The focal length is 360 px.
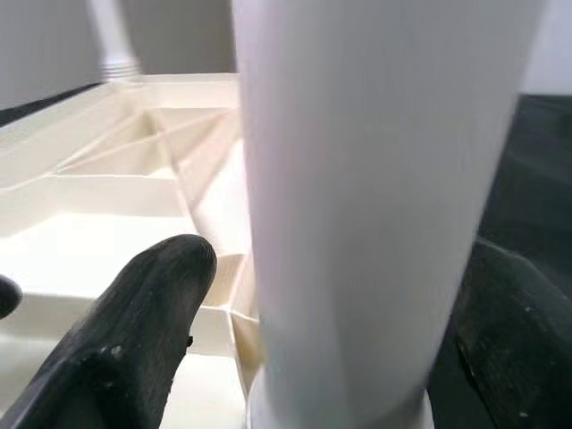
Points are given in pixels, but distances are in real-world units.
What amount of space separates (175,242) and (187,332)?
0.021 metres

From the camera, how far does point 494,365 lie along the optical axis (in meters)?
0.069

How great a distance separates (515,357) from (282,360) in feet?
0.140

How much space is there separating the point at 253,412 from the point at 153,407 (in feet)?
0.123

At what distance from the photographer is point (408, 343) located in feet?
0.213

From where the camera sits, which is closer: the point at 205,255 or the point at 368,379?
the point at 368,379

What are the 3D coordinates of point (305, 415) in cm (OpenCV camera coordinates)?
(0.4, 4.2, 7.4)

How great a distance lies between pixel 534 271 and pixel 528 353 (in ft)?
0.055

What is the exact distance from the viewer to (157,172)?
330mm

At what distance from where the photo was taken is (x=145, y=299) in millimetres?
65

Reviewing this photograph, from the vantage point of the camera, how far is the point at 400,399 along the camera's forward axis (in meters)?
0.072

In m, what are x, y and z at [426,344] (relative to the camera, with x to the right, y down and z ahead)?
(0.027, 0.026, 0.069)

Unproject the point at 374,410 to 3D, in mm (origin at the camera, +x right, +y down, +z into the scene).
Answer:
(17, 39, 70)

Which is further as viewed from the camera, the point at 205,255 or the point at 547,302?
the point at 205,255

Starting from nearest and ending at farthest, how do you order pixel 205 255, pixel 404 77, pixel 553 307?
pixel 404 77
pixel 553 307
pixel 205 255

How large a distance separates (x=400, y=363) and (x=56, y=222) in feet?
0.920

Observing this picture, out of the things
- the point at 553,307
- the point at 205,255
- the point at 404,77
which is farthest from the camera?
the point at 205,255

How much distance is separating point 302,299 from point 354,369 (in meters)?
0.017

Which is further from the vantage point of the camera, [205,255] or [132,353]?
[205,255]

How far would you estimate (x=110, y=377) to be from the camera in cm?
5.7

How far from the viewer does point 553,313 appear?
6.1cm

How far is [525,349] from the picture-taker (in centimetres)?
6.2

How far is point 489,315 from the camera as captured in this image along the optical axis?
70 millimetres
